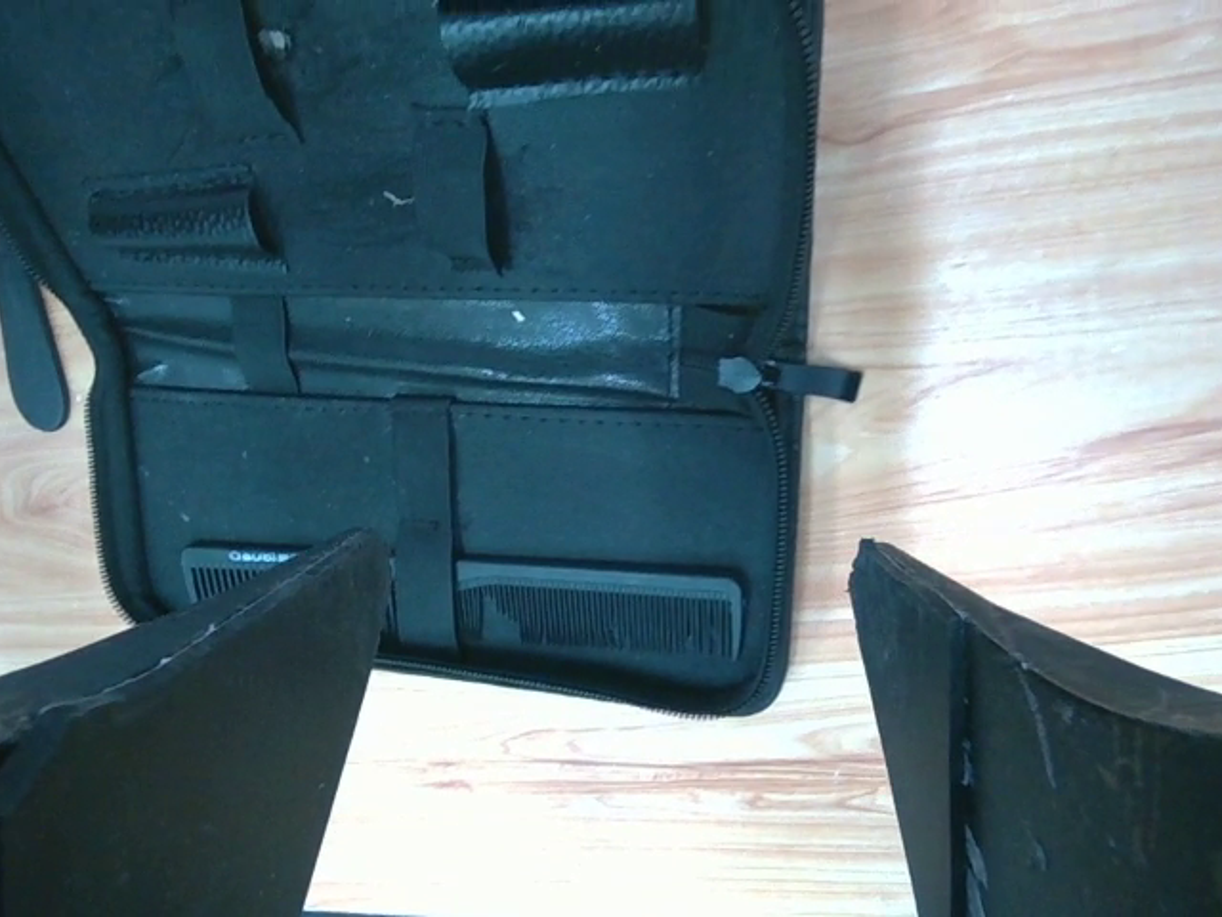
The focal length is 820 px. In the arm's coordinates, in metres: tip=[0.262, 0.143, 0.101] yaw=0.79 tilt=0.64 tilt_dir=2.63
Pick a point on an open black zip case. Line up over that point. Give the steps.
Open black zip case: at (602, 469)
Where the gripper would land: (688, 445)
Offset right in the picture: about -0.025 m
Offset up in the picture: about -0.008 m
Picture right, in the arm's axes = (cos(yaw), sin(yaw)) = (cos(0.79), sin(0.79)) = (0.704, 0.710)
Picture up, in the arm's axes = (-sin(yaw), cos(yaw)) = (-0.710, 0.704)
Move = offset right * picture right + offset up * picture up = -0.025 * (0.704, 0.710) + (-0.008) * (-0.710, 0.704) = (-0.012, -0.023) m
Goal = tip + move = (0.262, 0.143) + (-0.012, -0.023) = (0.250, 0.120) m
Distance to move = sqrt((-0.012)^2 + (-0.023)^2) = 0.026 m
Already lined up (within 0.02 m)? 0.026 >= 0.02, so no
